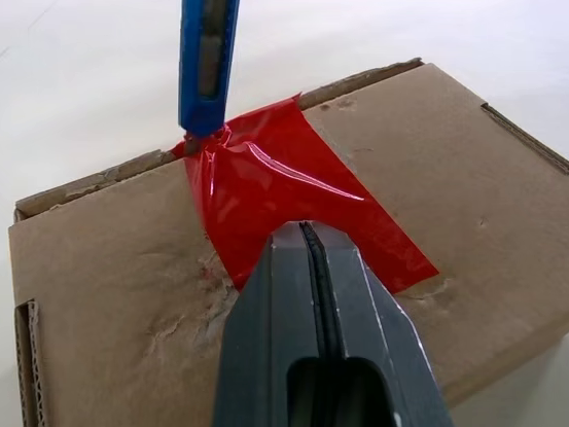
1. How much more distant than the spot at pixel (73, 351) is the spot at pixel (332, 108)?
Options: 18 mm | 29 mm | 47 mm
47 mm
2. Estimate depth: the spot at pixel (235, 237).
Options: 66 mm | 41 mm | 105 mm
105 mm
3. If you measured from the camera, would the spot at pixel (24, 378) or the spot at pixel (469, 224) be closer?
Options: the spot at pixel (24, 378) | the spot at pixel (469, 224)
the spot at pixel (24, 378)
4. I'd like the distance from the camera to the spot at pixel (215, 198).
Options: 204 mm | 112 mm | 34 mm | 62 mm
112 mm
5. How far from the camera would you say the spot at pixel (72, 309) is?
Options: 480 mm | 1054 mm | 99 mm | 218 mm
99 mm
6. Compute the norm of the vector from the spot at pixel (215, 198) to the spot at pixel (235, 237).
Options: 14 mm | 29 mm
14 mm
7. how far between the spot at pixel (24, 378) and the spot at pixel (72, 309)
18 mm
